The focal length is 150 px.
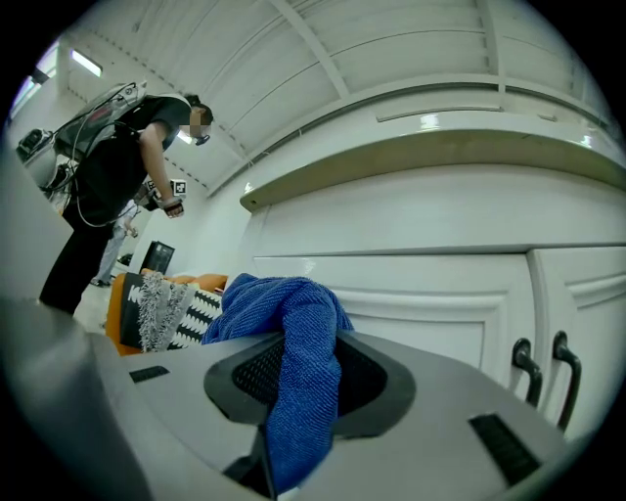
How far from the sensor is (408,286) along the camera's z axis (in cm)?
9.1

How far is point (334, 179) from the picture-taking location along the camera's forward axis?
0.16 m

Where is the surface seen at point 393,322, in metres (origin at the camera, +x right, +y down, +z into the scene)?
(0.055, 0.047, 0.089)

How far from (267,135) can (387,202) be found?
2601 mm

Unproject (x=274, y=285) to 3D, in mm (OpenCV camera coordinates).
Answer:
(-26, 21, 96)

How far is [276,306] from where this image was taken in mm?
88

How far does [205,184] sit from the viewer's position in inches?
114.96

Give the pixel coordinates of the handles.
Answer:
[537, 377]

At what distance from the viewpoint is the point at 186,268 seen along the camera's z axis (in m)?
2.29

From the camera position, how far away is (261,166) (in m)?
1.92

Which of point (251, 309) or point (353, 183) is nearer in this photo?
point (251, 309)

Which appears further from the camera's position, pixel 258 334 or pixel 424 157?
pixel 424 157

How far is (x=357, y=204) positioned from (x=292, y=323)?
12.1cm

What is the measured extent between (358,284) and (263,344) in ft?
0.26

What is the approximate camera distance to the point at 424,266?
0.296ft

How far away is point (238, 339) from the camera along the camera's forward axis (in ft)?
0.24

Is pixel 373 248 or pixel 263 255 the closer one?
pixel 373 248

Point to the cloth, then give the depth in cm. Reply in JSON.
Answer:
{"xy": [293, 343], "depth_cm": 7.6}

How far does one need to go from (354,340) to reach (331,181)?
0.16m
